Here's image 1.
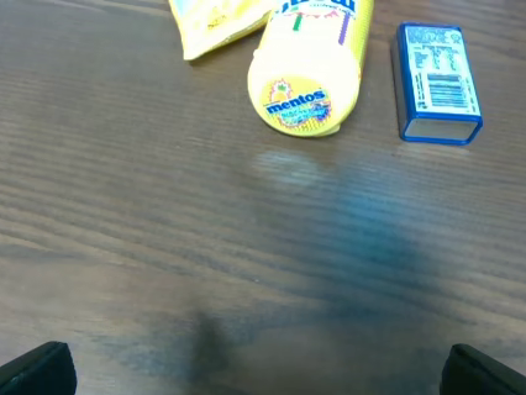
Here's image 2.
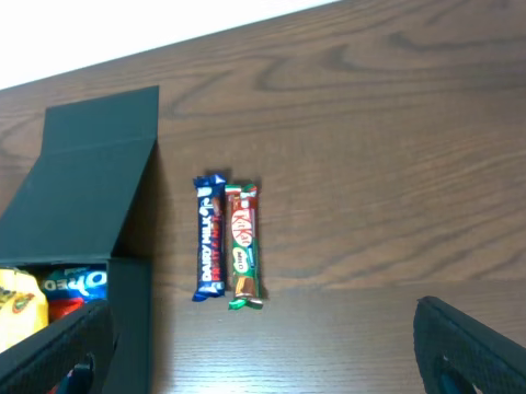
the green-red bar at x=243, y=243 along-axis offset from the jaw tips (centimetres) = 26.6
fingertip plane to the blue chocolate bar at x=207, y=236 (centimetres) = 28.0
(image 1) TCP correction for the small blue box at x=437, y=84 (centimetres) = 10.1 right, 4.4 up
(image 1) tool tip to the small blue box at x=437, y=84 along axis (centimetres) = 15.9
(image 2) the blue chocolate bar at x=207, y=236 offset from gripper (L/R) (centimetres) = 6.0 left
